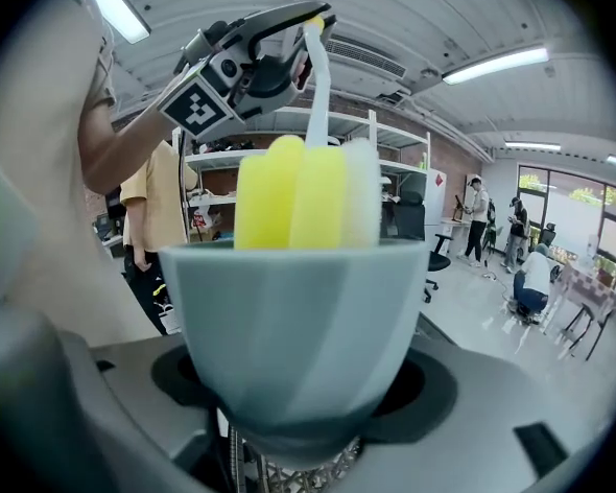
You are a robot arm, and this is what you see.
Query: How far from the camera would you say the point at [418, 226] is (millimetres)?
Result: 1675 millimetres
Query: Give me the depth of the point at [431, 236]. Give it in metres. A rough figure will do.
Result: 2.17 metres
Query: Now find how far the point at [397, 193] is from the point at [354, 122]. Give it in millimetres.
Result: 1454 millimetres
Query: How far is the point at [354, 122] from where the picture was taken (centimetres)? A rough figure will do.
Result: 142 centimetres
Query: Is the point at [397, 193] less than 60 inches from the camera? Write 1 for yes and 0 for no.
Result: 0
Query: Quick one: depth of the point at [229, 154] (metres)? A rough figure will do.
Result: 1.19 metres
